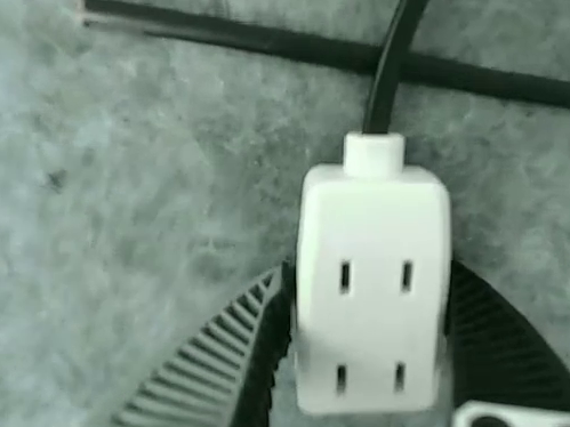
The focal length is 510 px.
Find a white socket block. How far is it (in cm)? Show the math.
Pixel: (374, 250)
Edge pixels: (369, 411), (377, 136)
Size in pixels = sqrt((377 - 369)^2 + (411 - 136)^2) = 275 px
Physical size: about 5.3 cm
Distance = focal length * physical size / size in pixels = 510 * 5.3 / 275 = 9.8 cm
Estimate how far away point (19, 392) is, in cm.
12.4
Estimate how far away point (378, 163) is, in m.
0.092
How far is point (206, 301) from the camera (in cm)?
11.9
